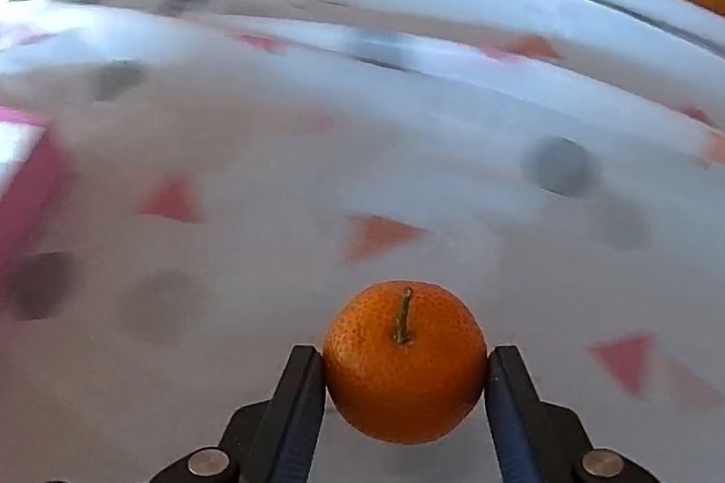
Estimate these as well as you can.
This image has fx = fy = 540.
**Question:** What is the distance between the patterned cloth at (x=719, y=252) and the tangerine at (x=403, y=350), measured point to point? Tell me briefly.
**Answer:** Best guess: 16.7 centimetres.

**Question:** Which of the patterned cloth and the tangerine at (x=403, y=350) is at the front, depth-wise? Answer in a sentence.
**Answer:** The tangerine is in front.

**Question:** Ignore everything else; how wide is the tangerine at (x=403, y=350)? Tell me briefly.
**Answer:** About 3.5 centimetres.

